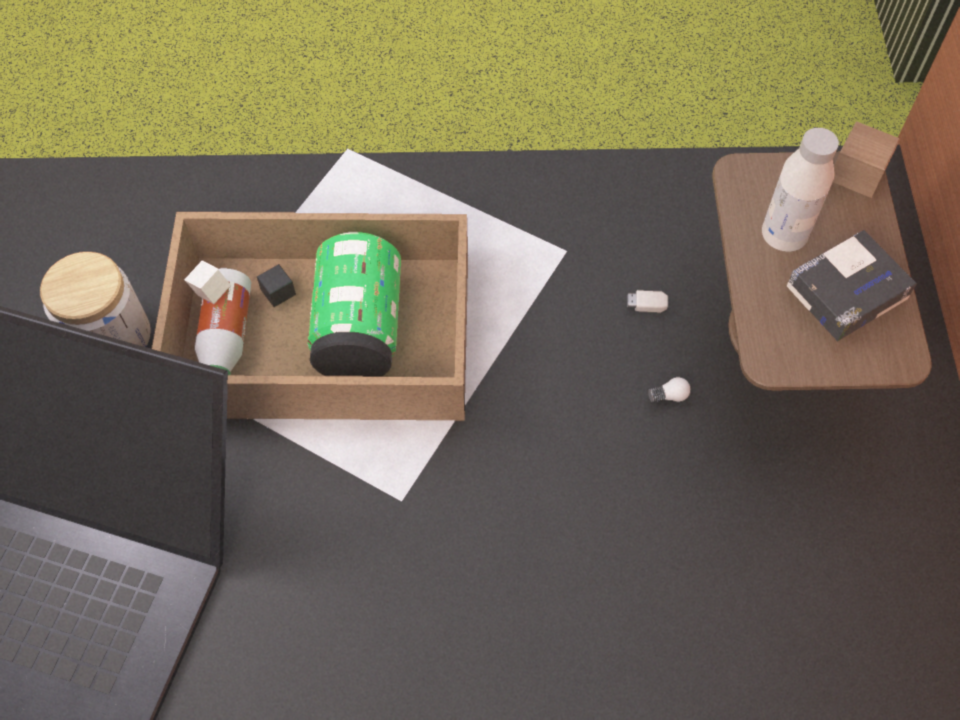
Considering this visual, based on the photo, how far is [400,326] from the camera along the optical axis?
1182 mm

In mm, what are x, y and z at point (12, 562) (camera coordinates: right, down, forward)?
(-433, 188, 1048)

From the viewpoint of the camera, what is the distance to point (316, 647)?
3.347 feet

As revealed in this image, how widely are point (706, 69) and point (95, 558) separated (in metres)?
1.748

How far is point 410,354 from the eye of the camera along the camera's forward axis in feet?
3.823

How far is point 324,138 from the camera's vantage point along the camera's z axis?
2.281m

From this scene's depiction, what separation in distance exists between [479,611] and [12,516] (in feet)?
1.481

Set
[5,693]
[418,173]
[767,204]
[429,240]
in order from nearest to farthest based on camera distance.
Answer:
[5,693], [767,204], [429,240], [418,173]

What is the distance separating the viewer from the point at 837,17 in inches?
95.99

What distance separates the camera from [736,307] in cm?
104.2

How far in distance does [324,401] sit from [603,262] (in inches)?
13.53

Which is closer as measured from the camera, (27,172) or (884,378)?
(884,378)

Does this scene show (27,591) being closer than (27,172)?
Yes

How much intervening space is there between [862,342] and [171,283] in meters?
0.663

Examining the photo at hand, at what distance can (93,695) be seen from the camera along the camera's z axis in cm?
98.9

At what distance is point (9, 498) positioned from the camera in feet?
3.527

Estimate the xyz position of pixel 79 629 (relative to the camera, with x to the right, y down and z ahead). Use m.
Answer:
(-0.360, 0.242, 1.016)
